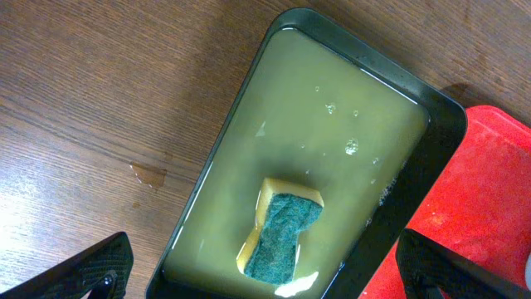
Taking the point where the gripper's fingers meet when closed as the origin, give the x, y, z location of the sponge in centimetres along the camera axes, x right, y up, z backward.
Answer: (2.2, -1.3, -13.6)
